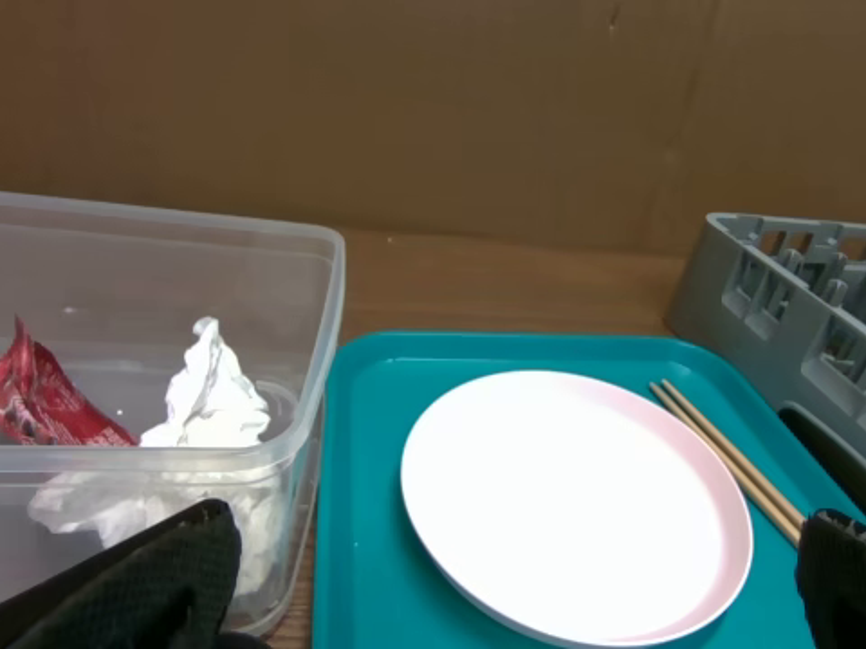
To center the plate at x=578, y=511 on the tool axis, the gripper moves 3.1 cm right and 15.6 cm down.
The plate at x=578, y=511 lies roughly 23.3 cm from the fingertips.
